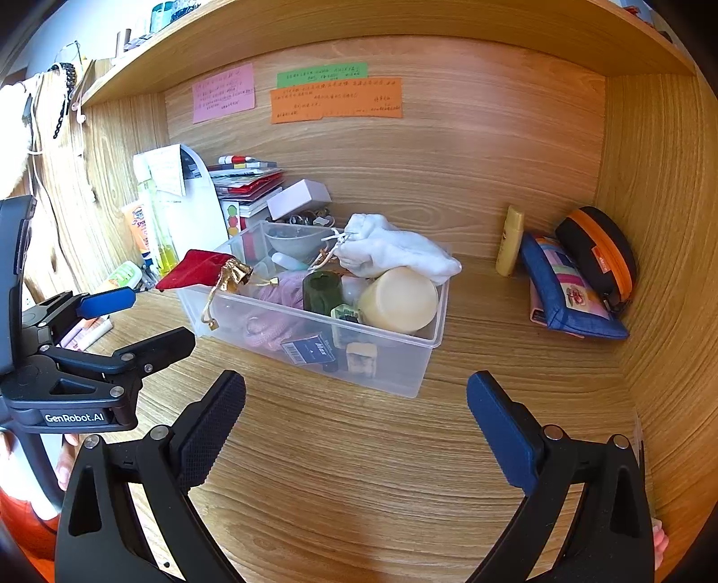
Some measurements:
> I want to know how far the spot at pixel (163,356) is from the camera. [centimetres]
11.9
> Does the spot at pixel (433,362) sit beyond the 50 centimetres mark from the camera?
No.
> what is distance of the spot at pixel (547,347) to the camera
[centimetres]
25.2
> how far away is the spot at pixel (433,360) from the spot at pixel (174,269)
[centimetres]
26.8
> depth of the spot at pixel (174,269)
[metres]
0.229
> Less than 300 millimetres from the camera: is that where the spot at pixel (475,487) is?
Yes.
